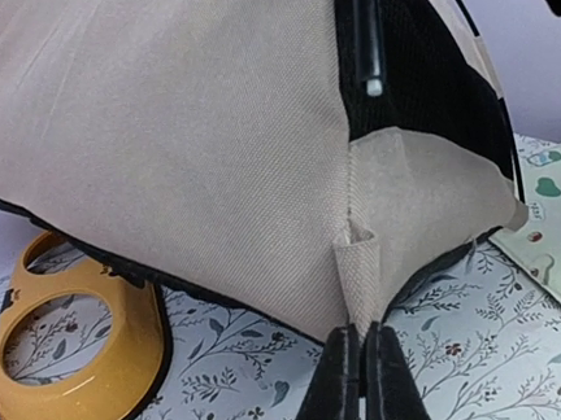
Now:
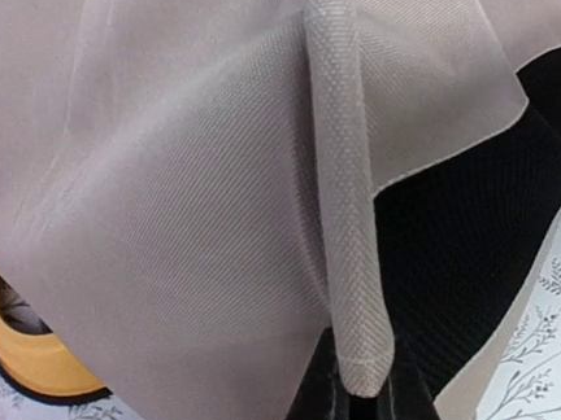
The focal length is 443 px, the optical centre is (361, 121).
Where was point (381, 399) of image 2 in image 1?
on the gripper
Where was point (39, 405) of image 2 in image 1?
out of view
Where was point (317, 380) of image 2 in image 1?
on the gripper
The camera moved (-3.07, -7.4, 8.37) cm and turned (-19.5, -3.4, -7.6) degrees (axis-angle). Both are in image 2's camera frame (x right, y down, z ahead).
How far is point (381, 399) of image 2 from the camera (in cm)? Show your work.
Same point in image 1: it moves with the camera, so can't triangulate
Depth by eye ~ 6.6 cm
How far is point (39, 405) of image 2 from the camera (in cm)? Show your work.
Same point in image 1: out of view, so can't triangulate
Depth by eye ~ 23.1 cm
